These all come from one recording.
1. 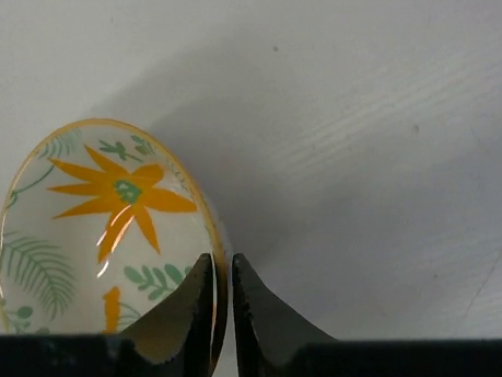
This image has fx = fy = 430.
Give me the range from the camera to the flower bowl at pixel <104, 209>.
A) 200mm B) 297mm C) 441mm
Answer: A
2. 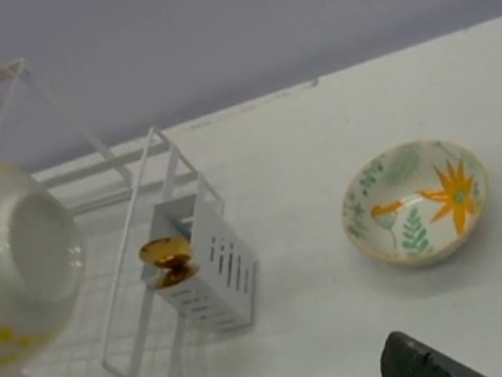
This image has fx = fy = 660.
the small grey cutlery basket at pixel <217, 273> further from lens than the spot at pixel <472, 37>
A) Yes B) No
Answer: B
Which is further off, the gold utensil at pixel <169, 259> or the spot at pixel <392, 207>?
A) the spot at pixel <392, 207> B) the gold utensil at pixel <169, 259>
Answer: A
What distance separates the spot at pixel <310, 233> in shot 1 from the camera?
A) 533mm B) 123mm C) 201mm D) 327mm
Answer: C
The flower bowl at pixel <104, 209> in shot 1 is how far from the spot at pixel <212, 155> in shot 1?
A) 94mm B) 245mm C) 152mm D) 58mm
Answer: D
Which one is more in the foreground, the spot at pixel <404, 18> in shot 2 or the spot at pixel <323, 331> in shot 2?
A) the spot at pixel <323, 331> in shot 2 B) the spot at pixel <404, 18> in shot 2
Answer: A
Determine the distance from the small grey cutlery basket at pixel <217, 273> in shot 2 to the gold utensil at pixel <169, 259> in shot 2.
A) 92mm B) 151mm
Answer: A
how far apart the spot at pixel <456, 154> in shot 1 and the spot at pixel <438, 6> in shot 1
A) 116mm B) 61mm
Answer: B
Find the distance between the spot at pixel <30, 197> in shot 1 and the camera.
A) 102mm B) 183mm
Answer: B
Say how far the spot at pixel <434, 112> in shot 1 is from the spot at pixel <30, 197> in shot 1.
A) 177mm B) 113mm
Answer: A
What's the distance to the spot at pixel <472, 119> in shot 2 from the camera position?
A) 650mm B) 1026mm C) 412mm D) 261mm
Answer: A
